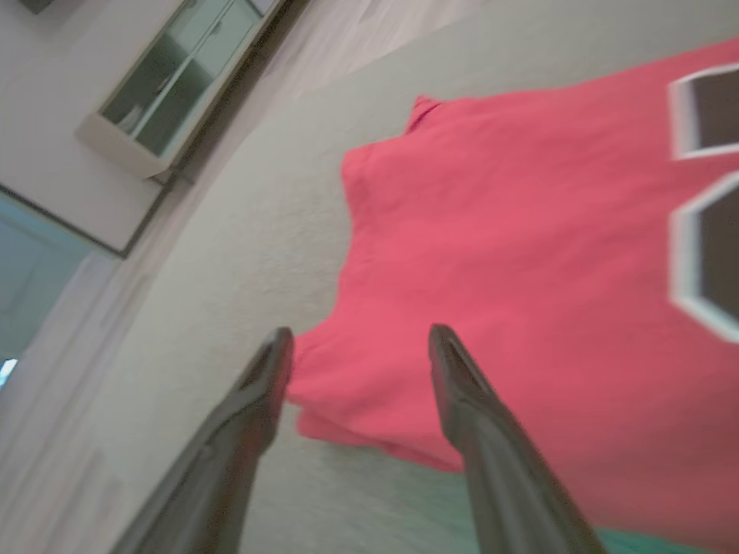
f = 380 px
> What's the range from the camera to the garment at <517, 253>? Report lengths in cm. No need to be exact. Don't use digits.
Thirteen centimetres.
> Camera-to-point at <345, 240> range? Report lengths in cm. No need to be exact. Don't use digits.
Twenty-four centimetres.
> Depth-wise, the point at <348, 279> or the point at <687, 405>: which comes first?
The point at <687, 405>.
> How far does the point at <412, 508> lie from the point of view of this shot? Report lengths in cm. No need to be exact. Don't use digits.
Fourteen centimetres.
